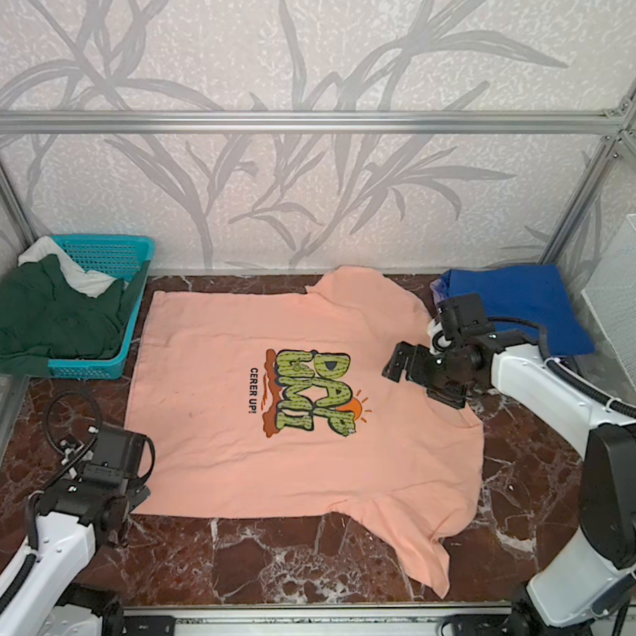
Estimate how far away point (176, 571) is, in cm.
82.1
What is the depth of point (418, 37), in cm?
88.3
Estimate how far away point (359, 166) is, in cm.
107.8
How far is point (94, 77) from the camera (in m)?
0.925
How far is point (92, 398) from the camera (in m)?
1.021
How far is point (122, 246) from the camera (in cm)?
119.5
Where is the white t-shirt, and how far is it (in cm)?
(92, 283), 121.0 cm
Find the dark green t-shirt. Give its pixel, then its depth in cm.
(30, 318), 105.8 cm
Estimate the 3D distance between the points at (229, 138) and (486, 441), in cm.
75.6
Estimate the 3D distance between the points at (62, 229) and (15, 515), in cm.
61.5
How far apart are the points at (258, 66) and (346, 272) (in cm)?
51.0
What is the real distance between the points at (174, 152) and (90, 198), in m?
0.227
